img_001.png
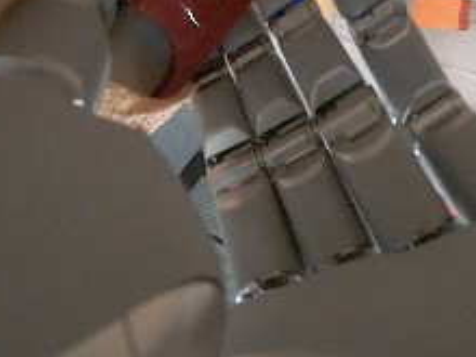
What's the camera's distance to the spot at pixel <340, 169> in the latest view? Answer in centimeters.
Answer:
11.1 centimeters
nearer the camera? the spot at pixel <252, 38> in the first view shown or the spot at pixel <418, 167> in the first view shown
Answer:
the spot at pixel <418, 167> in the first view shown
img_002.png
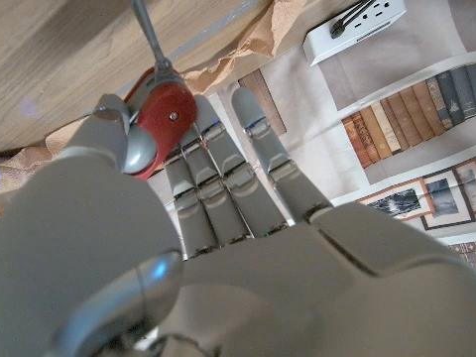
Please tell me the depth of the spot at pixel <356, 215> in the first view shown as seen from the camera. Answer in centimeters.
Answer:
10.6 centimeters
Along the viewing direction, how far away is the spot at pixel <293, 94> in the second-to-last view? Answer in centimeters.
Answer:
12.0 centimeters
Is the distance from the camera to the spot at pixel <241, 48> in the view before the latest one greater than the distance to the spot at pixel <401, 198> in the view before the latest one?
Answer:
yep
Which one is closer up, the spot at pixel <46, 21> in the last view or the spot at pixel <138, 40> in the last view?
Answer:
the spot at pixel <46, 21> in the last view
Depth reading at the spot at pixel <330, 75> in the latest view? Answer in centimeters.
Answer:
49.0 centimeters
